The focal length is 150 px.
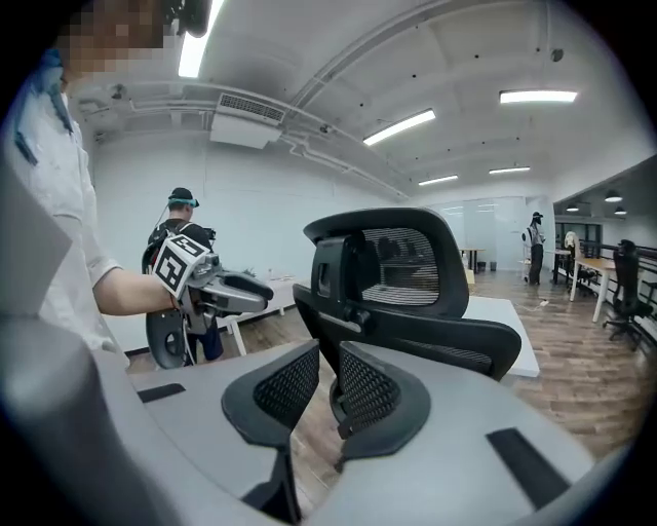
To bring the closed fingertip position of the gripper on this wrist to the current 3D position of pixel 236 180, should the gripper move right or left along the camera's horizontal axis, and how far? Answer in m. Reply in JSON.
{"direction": "left", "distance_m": 1.360}

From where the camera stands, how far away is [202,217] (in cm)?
169.6

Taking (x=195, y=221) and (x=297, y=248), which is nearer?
(x=195, y=221)

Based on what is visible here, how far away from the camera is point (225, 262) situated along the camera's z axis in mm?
1923

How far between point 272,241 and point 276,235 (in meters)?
0.12

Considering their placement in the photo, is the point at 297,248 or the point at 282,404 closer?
the point at 282,404

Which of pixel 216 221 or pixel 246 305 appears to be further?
pixel 216 221

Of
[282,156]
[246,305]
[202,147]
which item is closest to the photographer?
[246,305]

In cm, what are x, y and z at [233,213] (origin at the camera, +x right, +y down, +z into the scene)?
(-136.4, -70.5, 195.3)

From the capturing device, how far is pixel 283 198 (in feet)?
7.97

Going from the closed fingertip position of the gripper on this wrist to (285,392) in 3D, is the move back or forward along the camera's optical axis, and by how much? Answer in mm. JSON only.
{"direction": "back", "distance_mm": 38}

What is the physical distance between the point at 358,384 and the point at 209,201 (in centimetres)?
251.1

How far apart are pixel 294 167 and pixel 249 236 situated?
1469 mm

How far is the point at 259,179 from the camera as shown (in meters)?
2.15

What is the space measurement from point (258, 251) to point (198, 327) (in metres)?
2.21

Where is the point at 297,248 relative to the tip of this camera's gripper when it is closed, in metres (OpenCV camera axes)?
(-0.545, -0.302, 2.519)

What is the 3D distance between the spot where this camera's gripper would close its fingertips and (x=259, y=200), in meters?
2.54

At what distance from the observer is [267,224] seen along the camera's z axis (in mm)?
2282

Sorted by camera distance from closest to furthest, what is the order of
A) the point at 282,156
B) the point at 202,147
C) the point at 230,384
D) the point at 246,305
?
the point at 230,384
the point at 246,305
the point at 202,147
the point at 282,156

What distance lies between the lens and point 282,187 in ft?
7.88

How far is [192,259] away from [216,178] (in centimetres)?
240.3

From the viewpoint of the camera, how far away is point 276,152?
226.0cm

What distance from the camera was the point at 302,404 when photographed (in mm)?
80

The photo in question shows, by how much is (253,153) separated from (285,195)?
0.88m

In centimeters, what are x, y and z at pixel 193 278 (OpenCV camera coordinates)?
(-20.8, 2.5, 19.2)

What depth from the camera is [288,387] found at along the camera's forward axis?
7.1cm

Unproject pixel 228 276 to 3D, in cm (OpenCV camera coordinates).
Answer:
(-18.8, 2.7, 25.9)
